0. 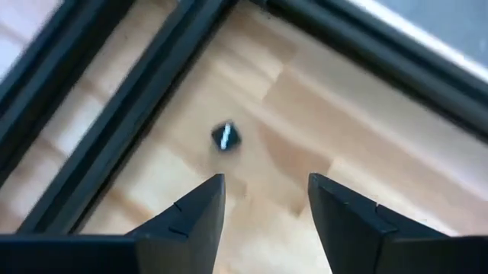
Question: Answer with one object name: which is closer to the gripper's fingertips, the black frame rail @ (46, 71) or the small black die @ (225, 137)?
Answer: small black die

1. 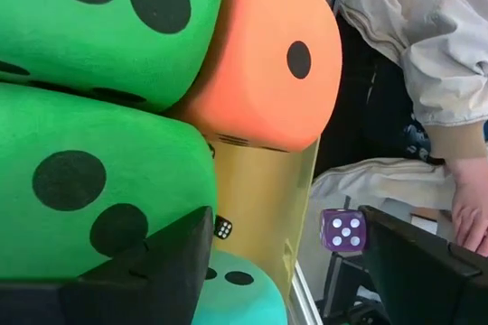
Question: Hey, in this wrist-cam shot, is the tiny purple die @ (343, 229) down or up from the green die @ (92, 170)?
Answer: down

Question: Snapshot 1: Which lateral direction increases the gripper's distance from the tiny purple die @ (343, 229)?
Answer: left

